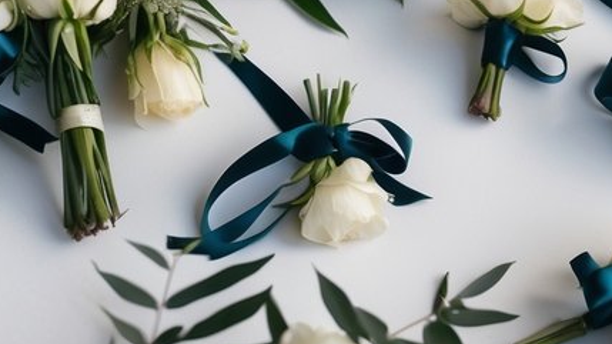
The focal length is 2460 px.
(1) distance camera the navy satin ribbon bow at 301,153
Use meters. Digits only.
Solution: 1.23
